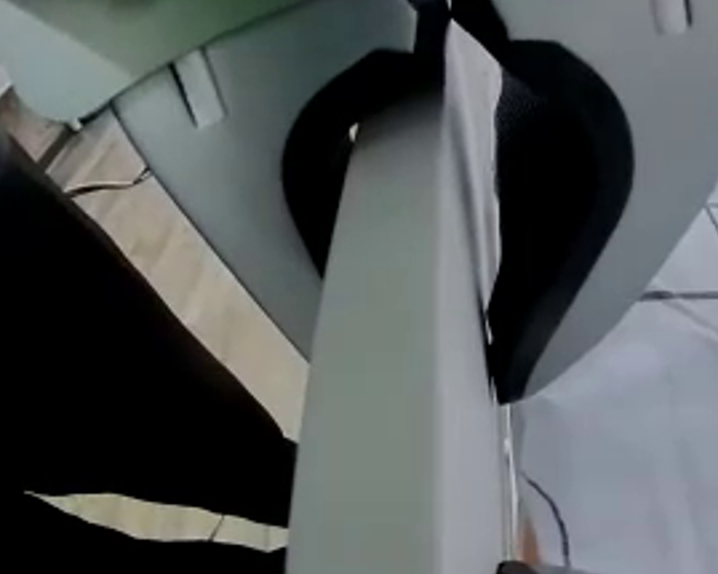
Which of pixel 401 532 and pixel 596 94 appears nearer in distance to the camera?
pixel 401 532

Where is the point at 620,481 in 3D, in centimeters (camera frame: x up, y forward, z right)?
(-5.8, 9.5, 7.7)

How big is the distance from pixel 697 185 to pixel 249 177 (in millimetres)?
100

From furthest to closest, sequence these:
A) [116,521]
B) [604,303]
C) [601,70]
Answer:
[116,521] → [604,303] → [601,70]

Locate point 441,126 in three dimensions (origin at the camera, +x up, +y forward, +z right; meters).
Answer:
(0.029, 0.071, 0.014)

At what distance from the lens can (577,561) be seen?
3.36 inches

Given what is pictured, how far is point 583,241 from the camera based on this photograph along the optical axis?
0.283 feet

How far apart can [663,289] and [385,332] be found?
13.6 centimetres

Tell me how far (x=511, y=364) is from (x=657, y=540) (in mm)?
71

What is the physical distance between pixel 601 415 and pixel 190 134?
0.136 m

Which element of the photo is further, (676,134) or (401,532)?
(676,134)

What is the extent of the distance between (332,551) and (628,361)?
0.124m

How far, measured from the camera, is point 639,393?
0.357 ft

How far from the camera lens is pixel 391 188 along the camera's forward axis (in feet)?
0.217

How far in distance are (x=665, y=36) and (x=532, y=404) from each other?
0.108 metres

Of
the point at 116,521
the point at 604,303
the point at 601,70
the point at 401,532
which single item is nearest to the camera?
the point at 401,532

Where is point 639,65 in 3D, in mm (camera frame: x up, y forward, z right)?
(44, 60, 49)

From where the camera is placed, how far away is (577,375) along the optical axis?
0.120 m

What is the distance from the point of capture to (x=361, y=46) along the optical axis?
7.0cm

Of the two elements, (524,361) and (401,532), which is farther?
(524,361)

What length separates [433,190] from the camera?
0.063m

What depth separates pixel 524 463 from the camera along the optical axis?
109 mm

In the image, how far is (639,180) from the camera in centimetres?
7.4
